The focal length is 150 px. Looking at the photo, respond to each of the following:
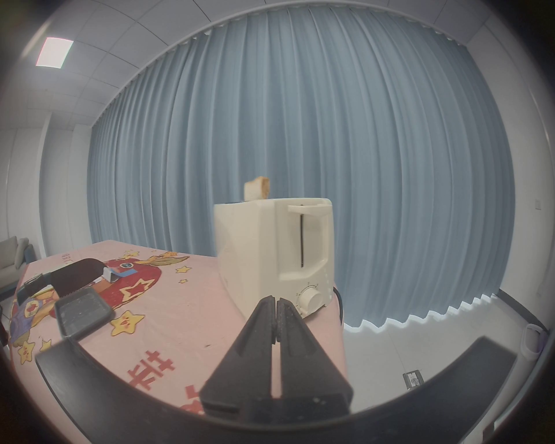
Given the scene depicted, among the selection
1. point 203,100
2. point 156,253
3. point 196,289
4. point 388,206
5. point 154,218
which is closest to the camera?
point 196,289

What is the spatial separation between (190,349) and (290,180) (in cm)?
82.9

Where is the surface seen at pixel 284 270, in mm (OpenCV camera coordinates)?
(8, 52, 154)

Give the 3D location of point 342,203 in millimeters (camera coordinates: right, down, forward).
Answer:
(361, -103, 788)

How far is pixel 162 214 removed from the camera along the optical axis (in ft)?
3.375

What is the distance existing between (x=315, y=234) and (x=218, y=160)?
3.051 feet

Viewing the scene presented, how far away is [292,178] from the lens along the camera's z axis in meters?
0.832

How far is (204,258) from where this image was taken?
41.2 centimetres

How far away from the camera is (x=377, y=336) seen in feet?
2.411

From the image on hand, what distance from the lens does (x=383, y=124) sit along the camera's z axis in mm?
658

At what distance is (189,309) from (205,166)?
1.003m

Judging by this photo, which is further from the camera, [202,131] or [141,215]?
[141,215]

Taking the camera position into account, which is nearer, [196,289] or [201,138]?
[196,289]

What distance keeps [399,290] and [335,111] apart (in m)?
1.174

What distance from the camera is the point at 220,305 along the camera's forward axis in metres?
0.212

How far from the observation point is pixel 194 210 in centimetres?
99.1

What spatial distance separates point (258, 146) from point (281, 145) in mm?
140

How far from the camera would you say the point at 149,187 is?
1052 millimetres

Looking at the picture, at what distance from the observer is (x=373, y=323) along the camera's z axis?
83.8cm

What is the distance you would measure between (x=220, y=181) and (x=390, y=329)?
5.096ft

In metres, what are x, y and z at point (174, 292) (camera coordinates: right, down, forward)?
(-0.196, 0.134, 0.235)

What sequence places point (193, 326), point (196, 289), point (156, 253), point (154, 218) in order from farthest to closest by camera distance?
point (154, 218) → point (156, 253) → point (196, 289) → point (193, 326)

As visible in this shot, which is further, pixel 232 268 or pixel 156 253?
pixel 156 253
